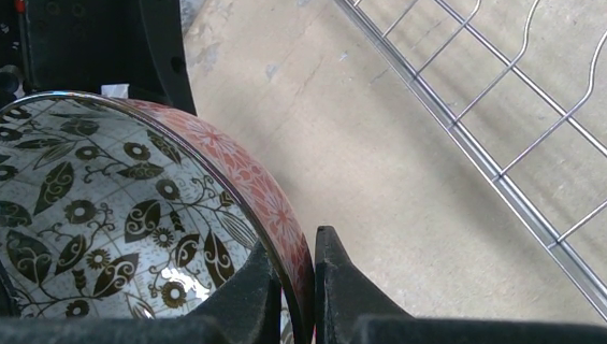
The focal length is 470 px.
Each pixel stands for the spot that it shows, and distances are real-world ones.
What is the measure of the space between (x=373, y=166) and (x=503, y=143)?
0.088 m

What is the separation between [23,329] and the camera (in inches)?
1.34

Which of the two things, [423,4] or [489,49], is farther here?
[423,4]

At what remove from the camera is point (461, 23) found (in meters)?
0.296

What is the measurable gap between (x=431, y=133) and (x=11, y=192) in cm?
23.1

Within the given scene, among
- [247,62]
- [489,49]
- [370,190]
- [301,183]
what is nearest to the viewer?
[489,49]

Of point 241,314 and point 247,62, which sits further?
point 247,62

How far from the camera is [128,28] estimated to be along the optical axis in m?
0.201

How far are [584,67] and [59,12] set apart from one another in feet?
0.819

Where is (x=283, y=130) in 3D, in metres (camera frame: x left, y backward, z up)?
(0.017, -0.396, 0.035)

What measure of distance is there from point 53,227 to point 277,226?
0.092 metres

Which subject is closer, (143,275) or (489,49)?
(143,275)

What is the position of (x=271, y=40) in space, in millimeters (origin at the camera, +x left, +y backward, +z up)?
(30, -437, 122)

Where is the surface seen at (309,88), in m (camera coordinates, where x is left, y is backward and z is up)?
(-0.005, -0.385, 0.068)

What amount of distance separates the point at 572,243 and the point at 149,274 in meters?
0.197

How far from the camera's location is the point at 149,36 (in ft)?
0.643

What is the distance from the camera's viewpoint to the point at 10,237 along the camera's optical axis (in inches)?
6.02

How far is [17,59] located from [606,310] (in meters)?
0.273

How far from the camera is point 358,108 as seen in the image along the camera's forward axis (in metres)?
0.344

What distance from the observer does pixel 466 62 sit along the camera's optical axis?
0.291m

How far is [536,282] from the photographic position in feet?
0.766

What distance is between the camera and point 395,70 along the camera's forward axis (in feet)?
1.075

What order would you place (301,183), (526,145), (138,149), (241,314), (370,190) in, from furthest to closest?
(301,183), (370,190), (526,145), (138,149), (241,314)
